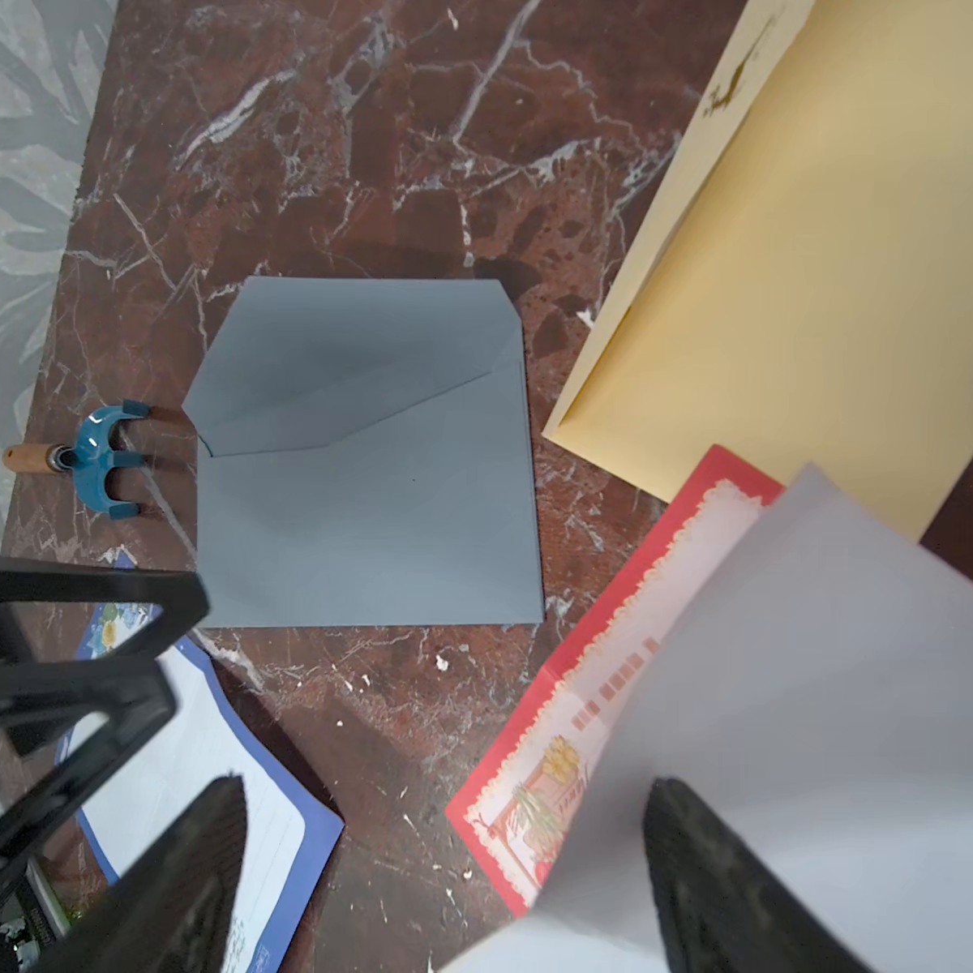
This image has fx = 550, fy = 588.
If a visual-servo error is the teal hand rake at (101, 459)'s pixel position minus the grey envelope at (371, 505)'s, does the x part of that error point left or right?
Left

Suppose the grey envelope at (371, 505) was accidentally set down in the teal hand rake at (101, 459)'s spot. To return it, should it go left or right in this view?
Right

